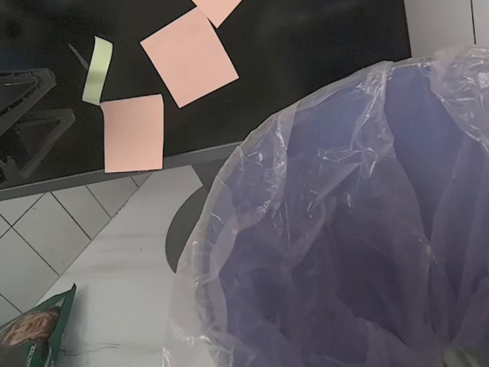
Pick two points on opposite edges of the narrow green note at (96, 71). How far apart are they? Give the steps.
True size ≈ 7.4 cm
Opposite edges: (89, 103), (105, 40)
Size in the image = √((105 − 89)² + (103 − 40)²) = 65 px
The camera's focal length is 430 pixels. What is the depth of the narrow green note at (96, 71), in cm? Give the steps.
Distance from the camera = focal length × true size ÷ size in the image = 430 × 7.4 ÷ 65 = 49.0 cm
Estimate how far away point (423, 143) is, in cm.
32.5
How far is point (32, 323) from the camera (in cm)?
61.7
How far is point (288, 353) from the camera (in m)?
0.296
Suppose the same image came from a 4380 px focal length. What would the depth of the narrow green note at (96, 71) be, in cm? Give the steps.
Distance from the camera = focal length × true size ÷ size in the image = 4380 × 7.4 ÷ 65 = 498.6 cm
